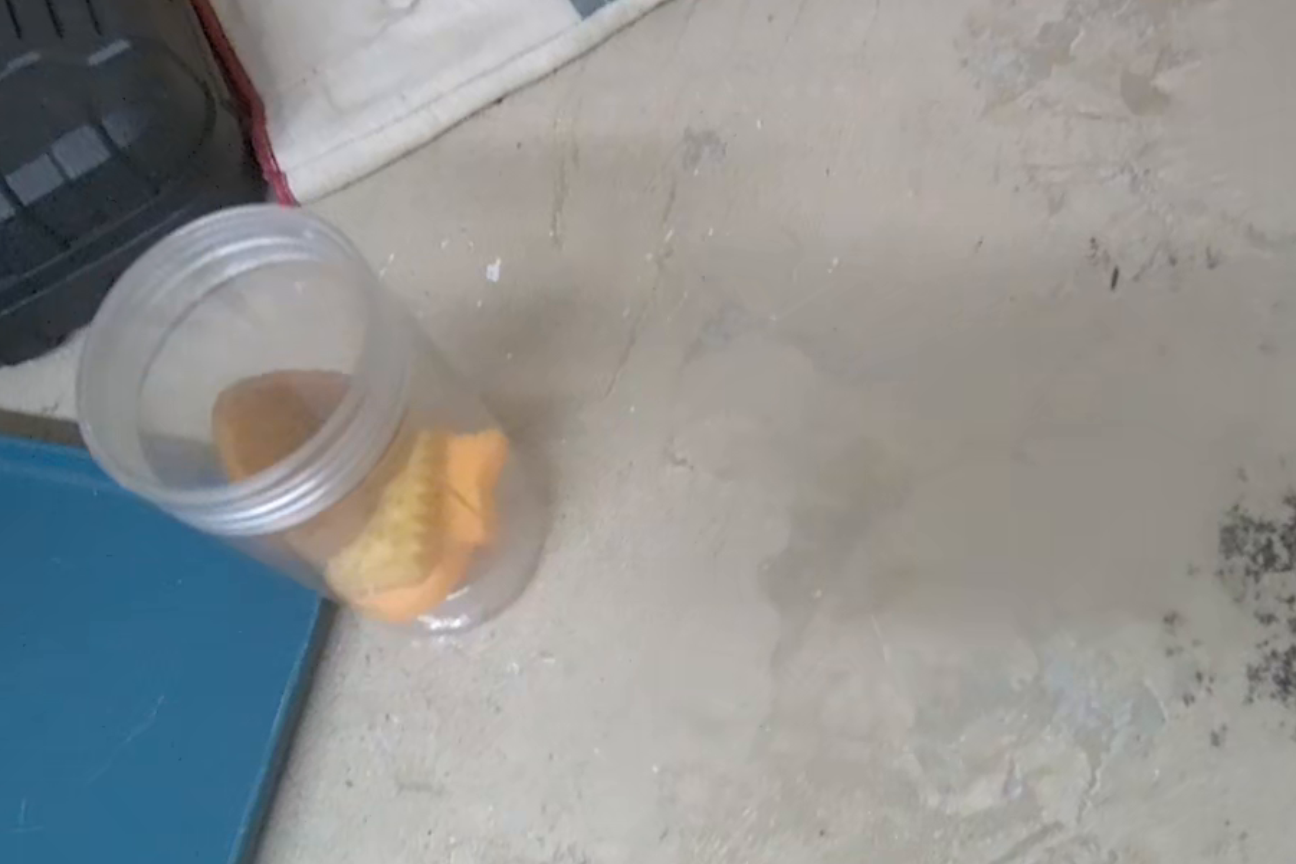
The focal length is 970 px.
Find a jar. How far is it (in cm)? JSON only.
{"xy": [268, 403], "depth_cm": 22.1}
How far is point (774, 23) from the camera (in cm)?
36.8
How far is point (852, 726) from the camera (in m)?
0.28
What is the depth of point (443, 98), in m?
0.36
